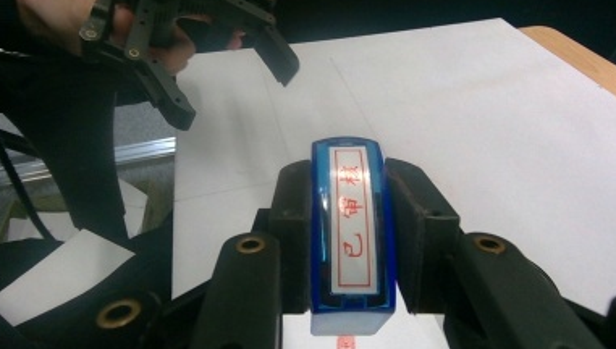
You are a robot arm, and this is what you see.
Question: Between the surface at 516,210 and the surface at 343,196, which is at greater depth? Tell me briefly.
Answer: The surface at 516,210, I'd say.

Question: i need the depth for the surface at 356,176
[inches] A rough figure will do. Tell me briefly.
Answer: Roughly 4 inches from the viewpoint.

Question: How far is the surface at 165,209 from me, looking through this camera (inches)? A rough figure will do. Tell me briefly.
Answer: Maybe 44 inches.

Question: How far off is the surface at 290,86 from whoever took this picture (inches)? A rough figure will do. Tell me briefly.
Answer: Close to 17 inches.

